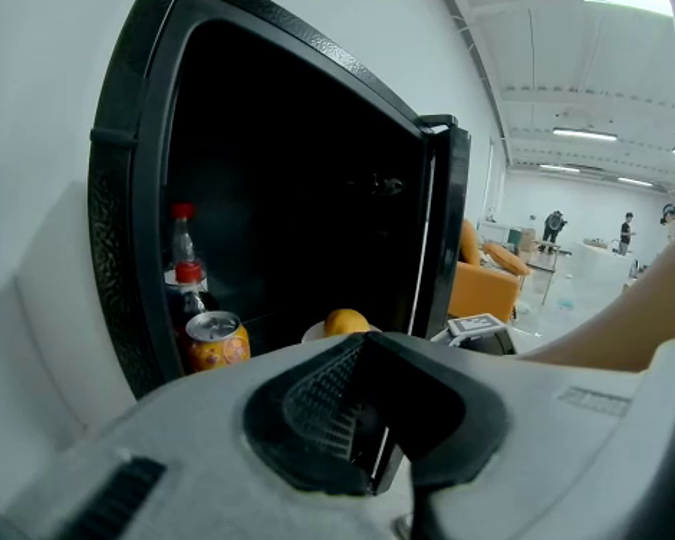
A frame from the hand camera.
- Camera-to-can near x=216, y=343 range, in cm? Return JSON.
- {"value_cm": 18.4}
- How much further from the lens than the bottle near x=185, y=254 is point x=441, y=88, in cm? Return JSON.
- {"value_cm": 81.1}
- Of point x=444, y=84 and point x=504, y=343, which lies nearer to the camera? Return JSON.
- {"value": "point x=504, y=343"}
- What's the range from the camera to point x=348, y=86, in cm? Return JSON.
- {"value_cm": 14.4}
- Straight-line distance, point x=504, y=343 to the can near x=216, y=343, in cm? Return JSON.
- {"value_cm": 31.1}
